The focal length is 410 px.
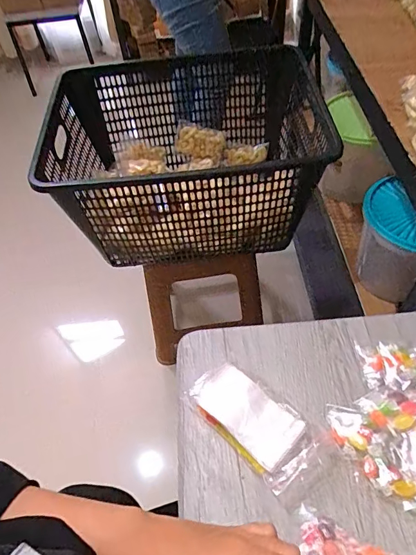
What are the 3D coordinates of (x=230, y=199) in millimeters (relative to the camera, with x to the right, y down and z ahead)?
(42, -149, 777)

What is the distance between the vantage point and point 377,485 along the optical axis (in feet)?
1.366

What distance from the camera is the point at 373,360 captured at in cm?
47.0

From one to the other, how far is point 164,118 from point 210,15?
2.889 feet

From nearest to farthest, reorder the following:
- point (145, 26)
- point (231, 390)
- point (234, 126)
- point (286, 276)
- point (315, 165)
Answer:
point (231, 390), point (315, 165), point (234, 126), point (286, 276), point (145, 26)

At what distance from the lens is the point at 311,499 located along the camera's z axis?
0.425 meters

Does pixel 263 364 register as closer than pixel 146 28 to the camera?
Yes

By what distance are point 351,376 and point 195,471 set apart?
21.4cm

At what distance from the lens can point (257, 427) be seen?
0.453 metres

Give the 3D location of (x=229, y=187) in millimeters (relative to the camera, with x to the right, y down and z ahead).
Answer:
(39, -164, 748)

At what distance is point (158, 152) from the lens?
112.2 cm

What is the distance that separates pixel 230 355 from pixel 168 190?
360mm

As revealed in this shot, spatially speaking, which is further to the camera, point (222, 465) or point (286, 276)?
point (286, 276)

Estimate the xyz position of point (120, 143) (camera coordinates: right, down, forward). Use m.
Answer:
(-0.238, -0.364, 1.114)

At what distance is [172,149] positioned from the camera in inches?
44.24

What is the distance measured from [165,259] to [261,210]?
0.272 metres

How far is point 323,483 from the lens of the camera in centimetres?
43.0

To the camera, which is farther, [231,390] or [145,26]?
[145,26]

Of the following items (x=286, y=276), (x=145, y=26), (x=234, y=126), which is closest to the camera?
(x=234, y=126)

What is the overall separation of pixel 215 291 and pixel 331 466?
1196 millimetres

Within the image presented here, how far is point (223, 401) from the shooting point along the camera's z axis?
47.7cm

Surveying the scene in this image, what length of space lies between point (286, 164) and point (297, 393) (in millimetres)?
408

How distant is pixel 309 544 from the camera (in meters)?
0.373
